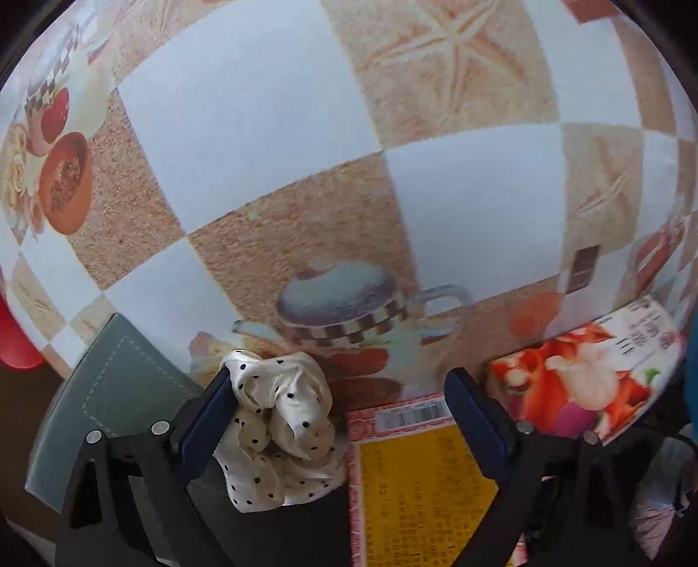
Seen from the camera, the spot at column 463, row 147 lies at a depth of 61 mm.
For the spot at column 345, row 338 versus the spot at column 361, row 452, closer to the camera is the spot at column 345, row 338.
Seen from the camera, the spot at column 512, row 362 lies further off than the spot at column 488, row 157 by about 57 mm.
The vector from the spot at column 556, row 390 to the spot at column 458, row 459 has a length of 66 mm.
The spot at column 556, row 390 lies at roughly 103 mm from the camera.
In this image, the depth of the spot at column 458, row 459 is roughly 117 mm.
